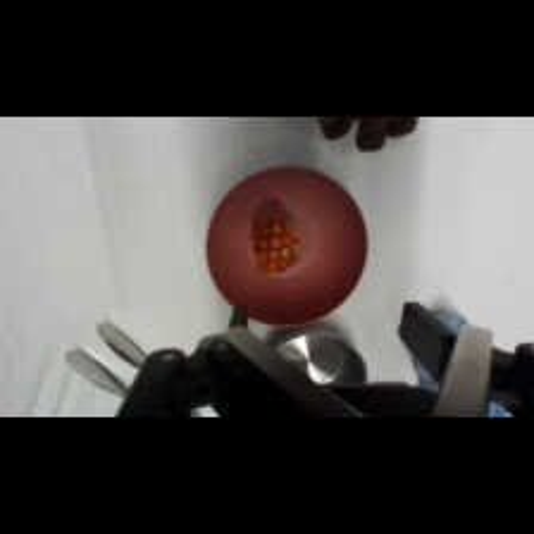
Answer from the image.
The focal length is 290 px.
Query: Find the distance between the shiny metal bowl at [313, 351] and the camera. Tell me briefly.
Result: About 39.7 cm.
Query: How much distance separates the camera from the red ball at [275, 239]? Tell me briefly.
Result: Estimated at 35.2 cm.
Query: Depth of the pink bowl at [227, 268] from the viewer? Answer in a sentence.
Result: It's about 33.7 cm away.
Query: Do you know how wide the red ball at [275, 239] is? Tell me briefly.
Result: Looks like 5.9 cm.
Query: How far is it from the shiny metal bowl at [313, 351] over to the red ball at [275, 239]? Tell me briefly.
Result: Straight line: 16.5 cm.
